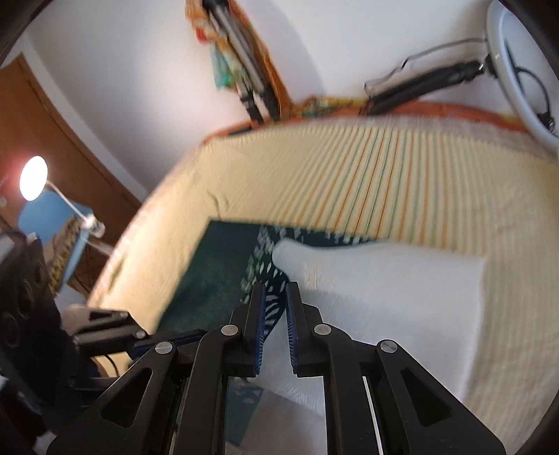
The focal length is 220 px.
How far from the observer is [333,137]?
0.831 ft

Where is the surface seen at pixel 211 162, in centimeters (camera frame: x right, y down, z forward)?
(-12.2, -13.0, 36.9)

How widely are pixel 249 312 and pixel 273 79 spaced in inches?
14.49

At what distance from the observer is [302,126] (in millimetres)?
302

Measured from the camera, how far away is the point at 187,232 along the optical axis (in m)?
0.276

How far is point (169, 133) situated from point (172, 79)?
257 millimetres

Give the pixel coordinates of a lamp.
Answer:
[33, 178]

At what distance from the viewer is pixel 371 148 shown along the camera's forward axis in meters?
0.216

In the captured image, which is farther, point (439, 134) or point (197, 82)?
point (197, 82)

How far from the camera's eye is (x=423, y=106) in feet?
0.720

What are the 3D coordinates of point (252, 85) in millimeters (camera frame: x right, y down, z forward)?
(-45, -267, 324)

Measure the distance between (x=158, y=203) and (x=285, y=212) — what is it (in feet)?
0.990

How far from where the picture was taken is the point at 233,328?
7.6 centimetres

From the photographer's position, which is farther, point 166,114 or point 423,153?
point 166,114

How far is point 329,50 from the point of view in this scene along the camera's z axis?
0.254 metres

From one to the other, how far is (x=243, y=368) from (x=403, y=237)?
5.85 inches

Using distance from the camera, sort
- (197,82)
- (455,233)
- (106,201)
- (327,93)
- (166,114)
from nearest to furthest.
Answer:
(455,233), (327,93), (197,82), (166,114), (106,201)

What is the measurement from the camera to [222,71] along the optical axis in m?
0.286
